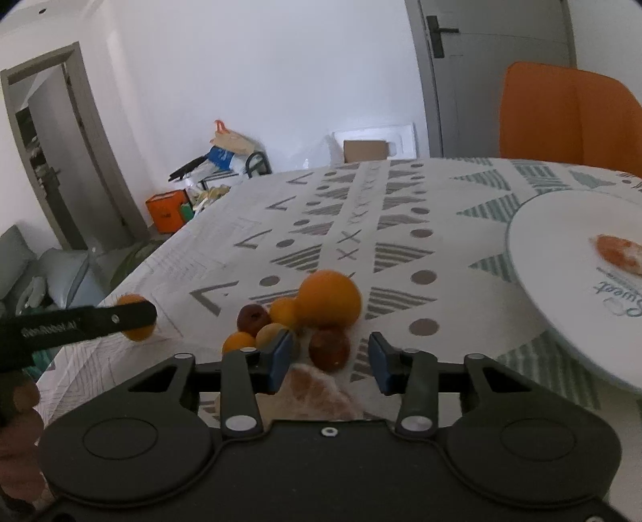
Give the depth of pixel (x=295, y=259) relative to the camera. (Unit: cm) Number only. 26.8
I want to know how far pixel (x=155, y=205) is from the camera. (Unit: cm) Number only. 220.4
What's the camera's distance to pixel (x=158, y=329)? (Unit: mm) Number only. 233
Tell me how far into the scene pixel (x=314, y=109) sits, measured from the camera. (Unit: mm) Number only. 1550
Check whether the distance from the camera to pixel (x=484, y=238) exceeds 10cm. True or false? true
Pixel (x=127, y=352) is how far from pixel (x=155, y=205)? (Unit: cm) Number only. 245.0
